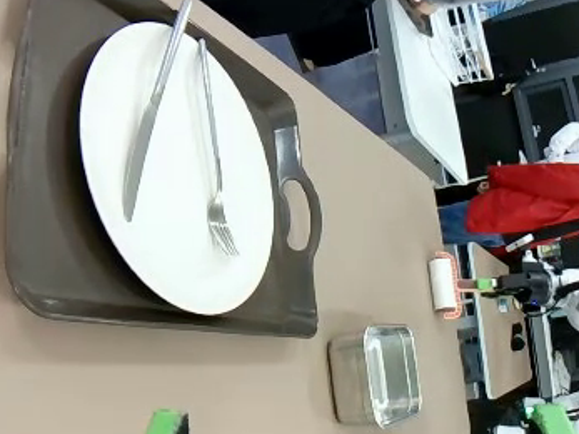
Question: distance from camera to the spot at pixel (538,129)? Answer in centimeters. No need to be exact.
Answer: approx. 465 centimeters

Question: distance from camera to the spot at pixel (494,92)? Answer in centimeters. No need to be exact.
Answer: approx. 463 centimeters

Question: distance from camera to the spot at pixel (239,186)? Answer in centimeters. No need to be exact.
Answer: approx. 58 centimeters

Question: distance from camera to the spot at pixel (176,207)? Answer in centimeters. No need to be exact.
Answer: approx. 50 centimeters

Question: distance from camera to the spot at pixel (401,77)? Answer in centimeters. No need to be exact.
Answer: approx. 140 centimeters

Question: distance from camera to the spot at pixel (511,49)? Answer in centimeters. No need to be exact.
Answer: approx. 484 centimeters

